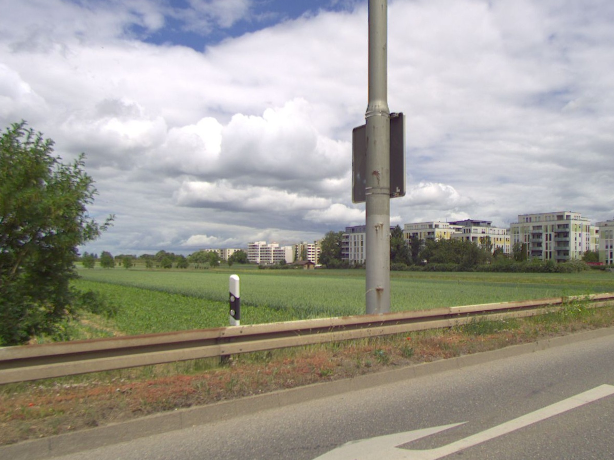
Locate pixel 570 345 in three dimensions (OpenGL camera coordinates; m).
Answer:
(4.39, -1.84, -8.21)

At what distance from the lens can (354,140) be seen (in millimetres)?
8892

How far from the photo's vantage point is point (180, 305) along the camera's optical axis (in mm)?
27784

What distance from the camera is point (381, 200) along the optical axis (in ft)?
25.2

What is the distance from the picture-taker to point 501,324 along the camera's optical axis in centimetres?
835

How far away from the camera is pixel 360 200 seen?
28.6 ft

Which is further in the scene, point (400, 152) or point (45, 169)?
point (400, 152)

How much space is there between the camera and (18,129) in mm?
4743

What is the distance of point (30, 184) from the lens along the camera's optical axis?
15.3 feet

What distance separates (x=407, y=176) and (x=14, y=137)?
5.15 m

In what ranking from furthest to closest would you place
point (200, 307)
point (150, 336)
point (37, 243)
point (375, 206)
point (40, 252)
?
point (200, 307) → point (150, 336) → point (375, 206) → point (37, 243) → point (40, 252)

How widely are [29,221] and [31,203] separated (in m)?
0.16

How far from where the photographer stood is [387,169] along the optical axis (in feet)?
25.3

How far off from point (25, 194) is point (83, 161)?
33.6 inches

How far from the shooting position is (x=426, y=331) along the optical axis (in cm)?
762

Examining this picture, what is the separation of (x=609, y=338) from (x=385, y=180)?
16.9ft

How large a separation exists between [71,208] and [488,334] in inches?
239

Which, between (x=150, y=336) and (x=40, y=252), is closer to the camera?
(x=40, y=252)

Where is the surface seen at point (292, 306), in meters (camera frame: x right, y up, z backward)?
(-0.71, -3.77, -26.03)

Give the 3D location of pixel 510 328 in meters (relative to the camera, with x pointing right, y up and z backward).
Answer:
(3.43, -1.59, -8.36)

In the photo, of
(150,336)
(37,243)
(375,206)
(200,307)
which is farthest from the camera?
(200,307)

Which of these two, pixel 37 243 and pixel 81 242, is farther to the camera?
pixel 37 243

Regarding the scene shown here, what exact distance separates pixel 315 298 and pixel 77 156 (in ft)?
83.8
